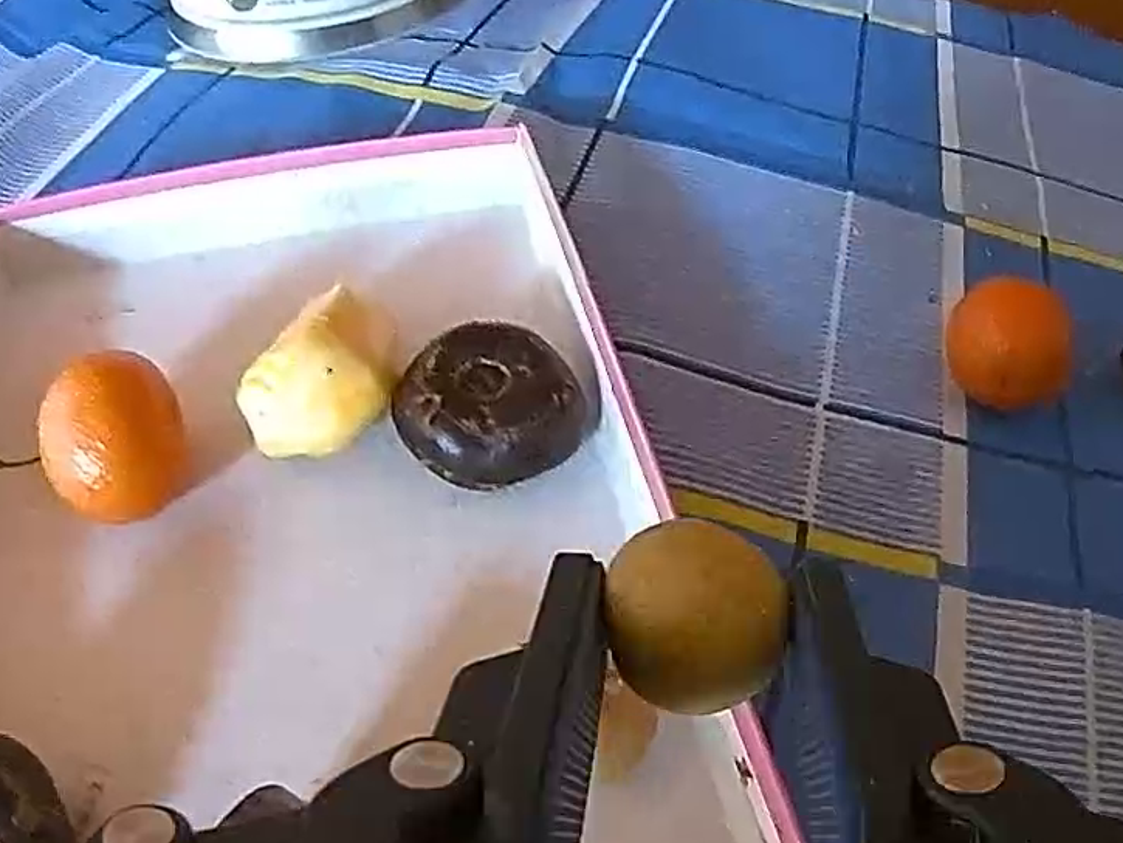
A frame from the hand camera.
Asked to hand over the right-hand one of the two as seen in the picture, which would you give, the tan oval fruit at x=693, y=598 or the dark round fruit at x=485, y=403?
The tan oval fruit.
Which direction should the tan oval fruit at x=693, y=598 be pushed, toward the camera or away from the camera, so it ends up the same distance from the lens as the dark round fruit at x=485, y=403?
Away from the camera.
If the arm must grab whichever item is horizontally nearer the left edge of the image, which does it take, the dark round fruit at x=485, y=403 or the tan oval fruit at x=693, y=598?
The dark round fruit.
